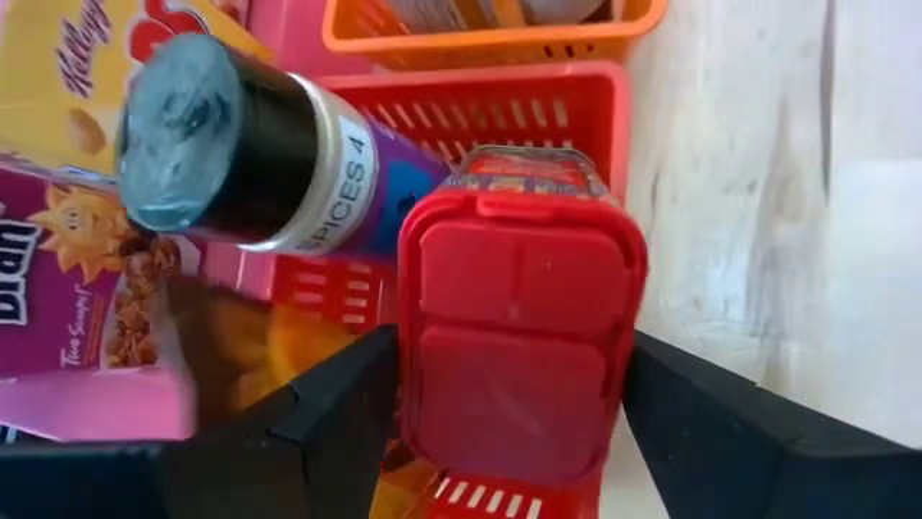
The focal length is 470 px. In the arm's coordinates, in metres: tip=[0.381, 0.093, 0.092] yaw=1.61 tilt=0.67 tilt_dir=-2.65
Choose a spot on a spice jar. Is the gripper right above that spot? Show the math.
Spice jar: pixel (254, 144)
Where the gripper would land: (508, 346)
Offset right in the picture: about -0.043 m
Offset up in the picture: about 0.040 m
Picture right, in the arm's axes = (cos(yaw), sin(yaw)) = (cos(1.61), sin(1.61)) = (-0.039, 0.999)
Picture up, in the arm's axes = (-sin(yaw), cos(yaw)) = (-0.999, -0.039)
Move = offset right * picture right + offset up * picture up = -0.043 * (-0.039, 0.999) + 0.040 * (-0.999, -0.039) = (-0.038, -0.045) m
Target = tip + move = (0.381, 0.093) + (-0.038, -0.045) = (0.343, 0.048) m
Distance to move = sqrt((-0.038)^2 + (-0.045)^2) = 0.059 m
Lined up (within 0.02 m)? 0.059 >= 0.02, so no
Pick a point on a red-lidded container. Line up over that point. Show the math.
Red-lidded container: pixel (520, 312)
Where the gripper would land: (508, 346)
Offset right in the picture: about 0.006 m
Offset up in the picture: about 0.006 m
Picture right, in the arm's axes = (cos(yaw), sin(yaw)) = (cos(1.61), sin(1.61)) = (-0.039, 0.999)
Picture up, in the arm's axes = (-sin(yaw), cos(yaw)) = (-0.999, -0.039)
Move = offset right * picture right + offset up * picture up = 0.006 * (-0.039, 0.999) + 0.006 * (-0.999, -0.039) = (-0.006, 0.006) m
Target = tip + move = (0.381, 0.093) + (-0.006, 0.006) = (0.375, 0.099) m
Distance to move = sqrt((-0.006)^2 + 0.006^2) = 0.008 m
Lined up already (within 0.02 m)? 0.008 < 0.02, so yes
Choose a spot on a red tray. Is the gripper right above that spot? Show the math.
Red tray: pixel (578, 107)
Where the gripper would land: (508, 346)
Offset right in the picture: about 0.018 m
Offset up in the picture: about 0.074 m
Picture right, in the arm's axes = (cos(yaw), sin(yaw)) = (cos(1.61), sin(1.61)) = (-0.039, 0.999)
Picture up, in the arm's axes = (-sin(yaw), cos(yaw)) = (-0.999, -0.039)
Move = offset right * picture right + offset up * picture up = 0.018 * (-0.039, 0.999) + 0.074 * (-0.999, -0.039) = (-0.075, 0.015) m
Target = tip + move = (0.381, 0.093) + (-0.075, 0.015) = (0.306, 0.108) m
Distance to move = sqrt((-0.075)^2 + 0.015^2) = 0.076 m
Lined up (within 0.02 m)? 0.076 >= 0.02, so no
